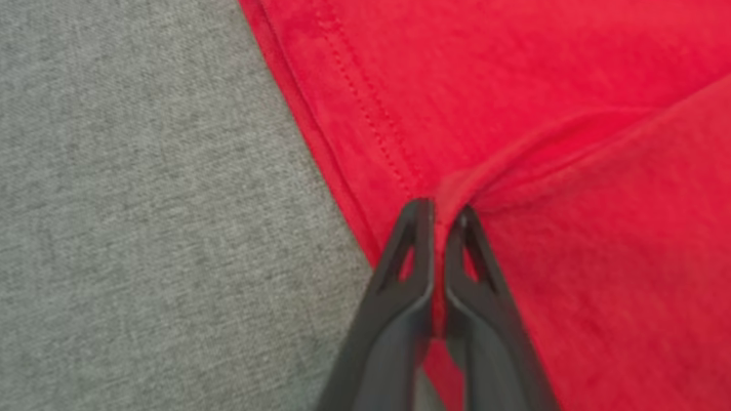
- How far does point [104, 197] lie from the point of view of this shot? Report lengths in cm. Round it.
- 13 cm, roughly.
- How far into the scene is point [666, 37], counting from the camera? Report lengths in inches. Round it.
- I'd estimate 5 in.
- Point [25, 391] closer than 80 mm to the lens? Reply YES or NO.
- NO
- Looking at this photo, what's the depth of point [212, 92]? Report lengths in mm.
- It's roughly 132 mm from the lens.
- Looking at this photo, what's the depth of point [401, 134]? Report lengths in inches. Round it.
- It's roughly 5 in from the lens.
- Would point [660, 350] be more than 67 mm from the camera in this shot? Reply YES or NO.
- YES
